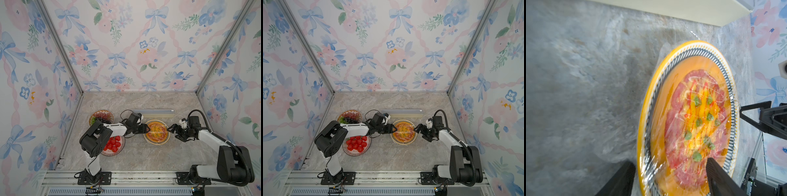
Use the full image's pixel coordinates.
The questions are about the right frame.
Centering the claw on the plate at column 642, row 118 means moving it 2.0 centimetres left and 4.3 centimetres up.
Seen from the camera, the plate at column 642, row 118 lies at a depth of 7.5 centimetres.
